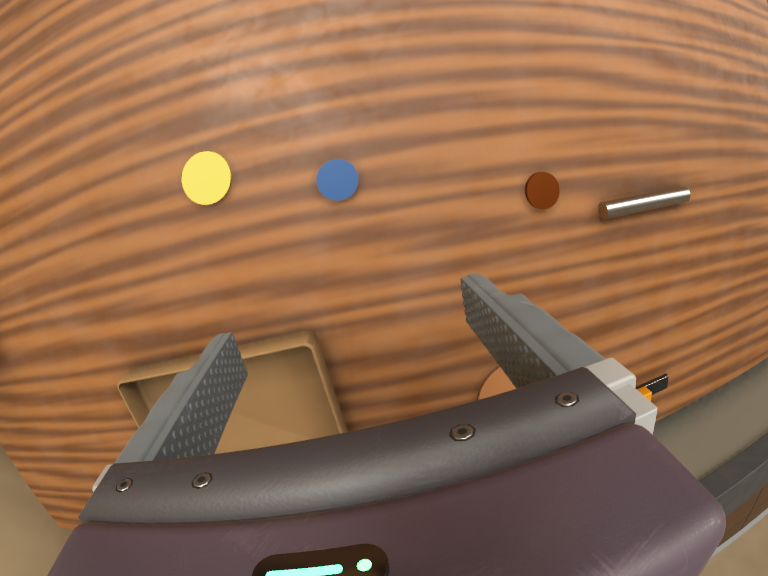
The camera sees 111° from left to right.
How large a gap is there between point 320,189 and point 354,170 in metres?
0.03

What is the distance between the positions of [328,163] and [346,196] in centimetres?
3.3

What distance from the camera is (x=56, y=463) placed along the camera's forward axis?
39.8 centimetres

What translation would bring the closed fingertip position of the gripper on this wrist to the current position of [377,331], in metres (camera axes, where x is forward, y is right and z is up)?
(0.192, 0.010, -0.023)

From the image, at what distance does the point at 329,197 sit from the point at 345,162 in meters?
0.03

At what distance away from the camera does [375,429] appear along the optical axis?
0.07 metres

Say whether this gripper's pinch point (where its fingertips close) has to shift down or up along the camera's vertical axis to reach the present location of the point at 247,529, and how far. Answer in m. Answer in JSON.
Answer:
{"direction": "down", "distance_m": 0.019}

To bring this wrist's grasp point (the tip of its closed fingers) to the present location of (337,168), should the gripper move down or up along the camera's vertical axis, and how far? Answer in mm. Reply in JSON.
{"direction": "up", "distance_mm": 121}

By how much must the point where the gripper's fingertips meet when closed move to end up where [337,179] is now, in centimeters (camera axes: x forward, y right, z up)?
(14.4, -2.4, 11.2)

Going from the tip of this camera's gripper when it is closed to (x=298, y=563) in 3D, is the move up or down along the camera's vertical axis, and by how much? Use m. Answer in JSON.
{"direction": "down", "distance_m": 0.018}

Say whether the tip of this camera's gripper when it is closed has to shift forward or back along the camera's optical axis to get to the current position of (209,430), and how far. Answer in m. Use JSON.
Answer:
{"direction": "back", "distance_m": 0.055}

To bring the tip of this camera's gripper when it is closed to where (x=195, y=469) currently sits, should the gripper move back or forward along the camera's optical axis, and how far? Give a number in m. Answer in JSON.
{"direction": "back", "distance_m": 0.116}

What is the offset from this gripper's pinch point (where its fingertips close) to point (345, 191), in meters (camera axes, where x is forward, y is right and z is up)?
(0.147, -0.017, 0.102)

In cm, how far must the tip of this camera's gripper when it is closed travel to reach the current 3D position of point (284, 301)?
19.2

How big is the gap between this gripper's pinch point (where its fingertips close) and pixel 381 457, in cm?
12.1

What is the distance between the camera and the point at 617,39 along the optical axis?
308mm

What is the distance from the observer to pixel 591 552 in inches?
1.40

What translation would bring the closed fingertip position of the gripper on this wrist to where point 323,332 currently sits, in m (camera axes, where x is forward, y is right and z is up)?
(0.188, -0.041, -0.023)

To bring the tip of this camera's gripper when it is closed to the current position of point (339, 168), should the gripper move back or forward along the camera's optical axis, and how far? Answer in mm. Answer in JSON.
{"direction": "forward", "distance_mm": 141}

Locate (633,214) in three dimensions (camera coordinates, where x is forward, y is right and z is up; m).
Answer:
(0.365, 0.271, 0.080)
